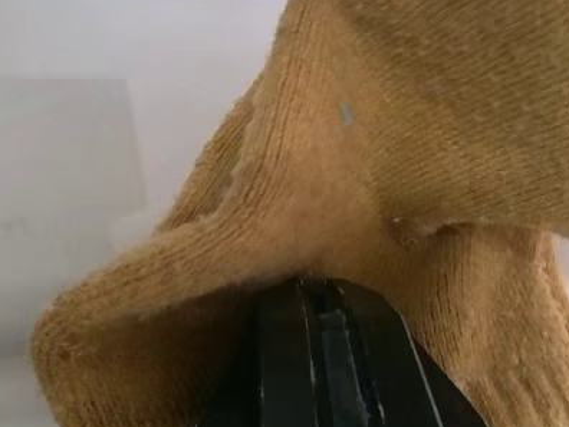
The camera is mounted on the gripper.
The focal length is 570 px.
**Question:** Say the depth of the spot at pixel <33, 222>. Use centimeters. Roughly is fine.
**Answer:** about 10 centimeters

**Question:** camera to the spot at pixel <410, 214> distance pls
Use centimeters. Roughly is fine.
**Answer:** about 9 centimeters

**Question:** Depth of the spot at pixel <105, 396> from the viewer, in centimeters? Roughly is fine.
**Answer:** about 7 centimeters

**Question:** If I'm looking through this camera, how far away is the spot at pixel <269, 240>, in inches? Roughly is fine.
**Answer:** about 3 inches

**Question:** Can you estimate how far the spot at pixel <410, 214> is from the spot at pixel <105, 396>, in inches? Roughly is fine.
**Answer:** about 2 inches

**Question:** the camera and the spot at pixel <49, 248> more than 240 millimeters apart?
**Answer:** no

